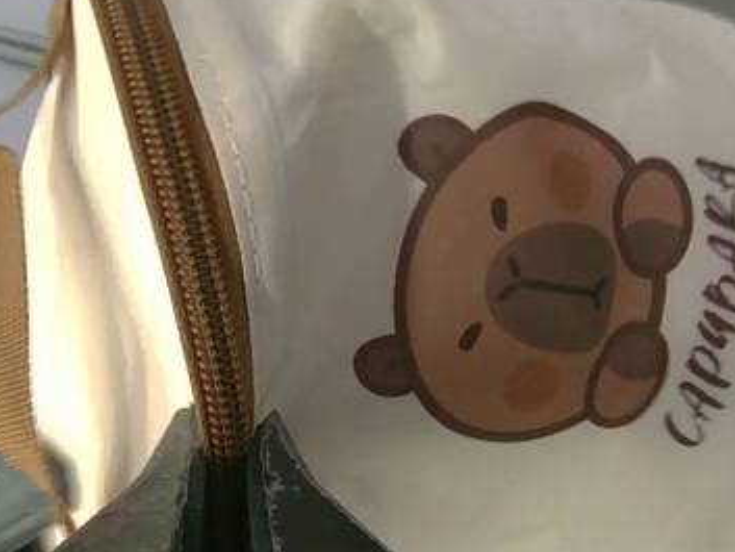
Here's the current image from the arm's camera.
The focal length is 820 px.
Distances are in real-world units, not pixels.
From the spot at pixel <584, 455> to the spot at pixel <234, 369> it is 9 cm.
The camera's distance to the spot at pixel <650, 242> comes out to 18 cm.
As the crow flies, the spot at pixel <609, 213> to the spot at pixel <307, 509> is 10 cm.
From the camera's viewpoint, the closer of the spot at pixel <234, 369> and the spot at pixel <277, 503> is the spot at pixel <277, 503>.
Along the camera's viewing axis, the spot at pixel <267, 234> is 13 cm out.
